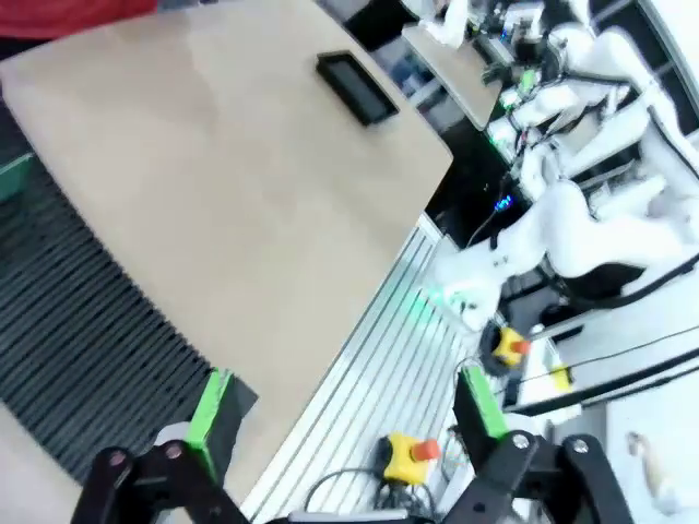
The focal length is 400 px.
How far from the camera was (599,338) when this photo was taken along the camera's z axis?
2.788 metres

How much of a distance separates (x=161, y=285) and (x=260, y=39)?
53.6 cm

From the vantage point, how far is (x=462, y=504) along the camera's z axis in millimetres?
74

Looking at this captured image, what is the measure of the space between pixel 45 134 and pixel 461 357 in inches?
36.59

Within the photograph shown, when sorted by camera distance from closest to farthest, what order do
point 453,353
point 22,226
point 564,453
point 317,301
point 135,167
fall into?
point 564,453 → point 22,226 → point 135,167 → point 317,301 → point 453,353

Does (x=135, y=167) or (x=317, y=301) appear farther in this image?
(x=317, y=301)

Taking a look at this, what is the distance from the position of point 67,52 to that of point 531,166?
2138 mm

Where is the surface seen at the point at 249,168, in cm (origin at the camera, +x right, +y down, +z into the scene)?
(-13.7, -13.7, 52.3)

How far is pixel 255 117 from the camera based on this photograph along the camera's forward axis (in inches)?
22.43

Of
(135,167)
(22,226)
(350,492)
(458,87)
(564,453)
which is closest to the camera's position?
(564,453)

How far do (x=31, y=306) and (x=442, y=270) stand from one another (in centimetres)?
85.7

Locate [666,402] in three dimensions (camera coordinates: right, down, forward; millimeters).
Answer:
(2020, 854, 1821)

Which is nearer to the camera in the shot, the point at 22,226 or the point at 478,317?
the point at 22,226

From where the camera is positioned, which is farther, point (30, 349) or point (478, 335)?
point (478, 335)

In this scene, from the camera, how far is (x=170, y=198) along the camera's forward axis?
0.425m

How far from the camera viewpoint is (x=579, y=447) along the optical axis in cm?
8.7

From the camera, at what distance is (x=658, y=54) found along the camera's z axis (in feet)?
9.594

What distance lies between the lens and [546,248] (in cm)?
78.8

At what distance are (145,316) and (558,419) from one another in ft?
3.757

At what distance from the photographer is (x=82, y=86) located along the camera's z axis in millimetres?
386

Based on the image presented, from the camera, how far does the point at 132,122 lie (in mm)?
423

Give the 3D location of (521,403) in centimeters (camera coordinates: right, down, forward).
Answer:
(45.9, 36.0, 94.3)

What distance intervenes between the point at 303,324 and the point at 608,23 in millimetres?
4751
